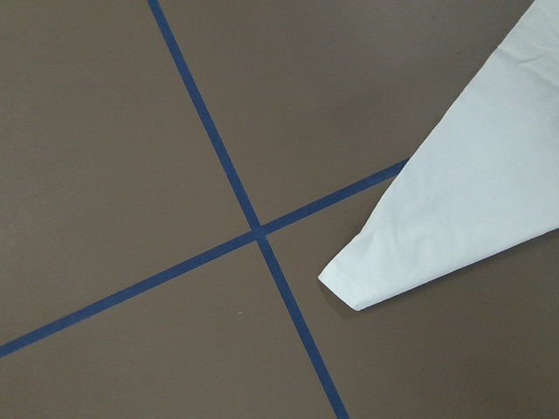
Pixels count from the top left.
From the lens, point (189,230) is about 0.379 m away.
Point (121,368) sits 0.362 m from the camera.
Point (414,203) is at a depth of 0.379 m.
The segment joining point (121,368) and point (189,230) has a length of 0.136 m.
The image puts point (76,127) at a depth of 0.393 m.
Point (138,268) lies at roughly 0.374 m from the camera.
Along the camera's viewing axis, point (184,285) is 0.372 m out.
